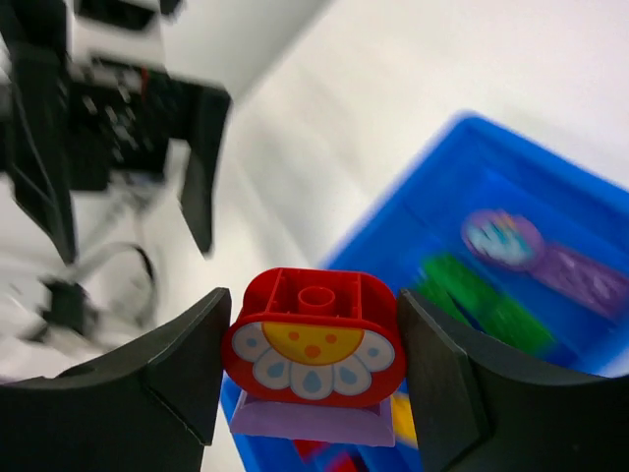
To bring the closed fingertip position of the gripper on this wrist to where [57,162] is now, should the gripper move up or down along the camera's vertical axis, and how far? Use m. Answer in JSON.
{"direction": "up", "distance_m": 0.068}

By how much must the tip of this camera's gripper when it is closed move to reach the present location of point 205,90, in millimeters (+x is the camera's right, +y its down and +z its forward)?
(-82, -130, 131)

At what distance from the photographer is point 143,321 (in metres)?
0.62

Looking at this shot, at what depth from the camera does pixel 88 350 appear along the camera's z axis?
547 millimetres

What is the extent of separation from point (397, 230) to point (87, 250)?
2.470ft

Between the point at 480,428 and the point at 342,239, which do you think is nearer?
the point at 480,428

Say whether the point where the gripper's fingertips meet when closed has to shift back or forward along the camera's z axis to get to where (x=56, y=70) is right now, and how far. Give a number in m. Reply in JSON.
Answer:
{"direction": "forward", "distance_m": 0.072}

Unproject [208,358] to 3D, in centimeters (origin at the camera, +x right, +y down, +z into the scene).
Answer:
(-3.3, 3.4, 11.2)

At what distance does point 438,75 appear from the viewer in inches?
17.85

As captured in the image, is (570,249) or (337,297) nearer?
(337,297)

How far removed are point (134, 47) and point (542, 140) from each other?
350 mm

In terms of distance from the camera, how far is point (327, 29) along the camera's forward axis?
613 mm

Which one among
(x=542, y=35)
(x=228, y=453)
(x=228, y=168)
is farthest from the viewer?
(x=228, y=168)

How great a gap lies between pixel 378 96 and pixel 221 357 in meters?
0.45

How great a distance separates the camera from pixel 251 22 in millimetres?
698

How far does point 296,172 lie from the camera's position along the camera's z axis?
0.54 m

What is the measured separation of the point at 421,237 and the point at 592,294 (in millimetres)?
152

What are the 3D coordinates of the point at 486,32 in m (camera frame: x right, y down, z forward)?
(0.187, -0.235, 0.433)

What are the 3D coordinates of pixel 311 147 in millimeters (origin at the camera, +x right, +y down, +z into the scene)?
(-15, -129, 541)

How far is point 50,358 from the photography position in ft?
2.54

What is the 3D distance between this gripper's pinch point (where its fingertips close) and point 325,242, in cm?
31.9

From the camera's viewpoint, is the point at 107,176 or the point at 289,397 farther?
the point at 107,176

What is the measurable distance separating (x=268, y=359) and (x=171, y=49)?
707 millimetres

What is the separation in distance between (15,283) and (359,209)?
0.44m

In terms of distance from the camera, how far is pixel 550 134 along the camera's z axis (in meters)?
0.35

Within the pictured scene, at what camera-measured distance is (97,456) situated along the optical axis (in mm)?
60

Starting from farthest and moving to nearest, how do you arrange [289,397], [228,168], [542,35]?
[228,168]
[542,35]
[289,397]
